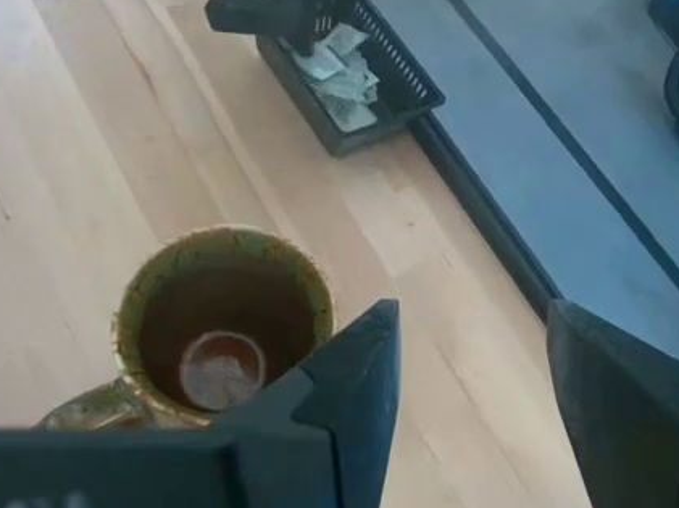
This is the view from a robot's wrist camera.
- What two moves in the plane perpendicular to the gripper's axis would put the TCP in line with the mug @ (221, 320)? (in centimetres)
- The in-plane displacement from the gripper axis to the mug @ (221, 320) amounts to 13.0 cm to the left and 10.4 cm down.
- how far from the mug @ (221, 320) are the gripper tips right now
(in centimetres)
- 25.2 cm in a straight line.
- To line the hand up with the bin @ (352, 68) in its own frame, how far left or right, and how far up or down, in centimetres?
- The gripper should go 6.4 cm to the left and 3.6 cm up.
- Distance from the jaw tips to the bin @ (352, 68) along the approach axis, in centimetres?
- It's 37.5 cm.
